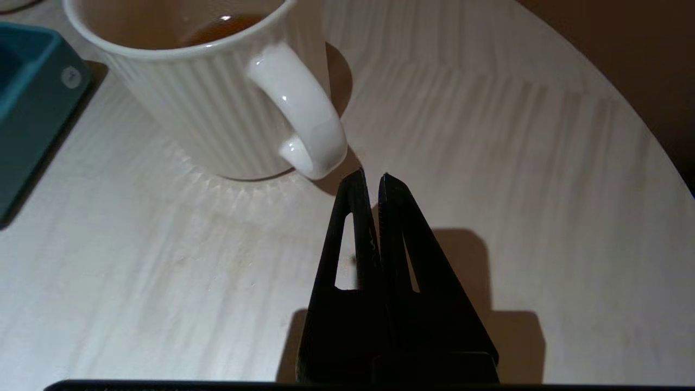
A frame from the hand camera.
Of the two, pixel [267, 298] and pixel [36, 100], which is closest to the camera?
=> pixel [267, 298]
How far away does pixel [193, 311] sit from the point where this was shot?
=> approximately 16.4 centimeters
Please report the distance between the lens and pixel [193, 142].
=> approximately 15.5 centimeters
what is distance of pixel [152, 140] to the camera
=> approximately 20.2 centimeters
Tell me if pixel [424, 51] is nearer to the camera than 60 centimeters.
=> yes
Judge whether pixel [86, 26] lies more than 20 centimeters away from the camera.
=> no
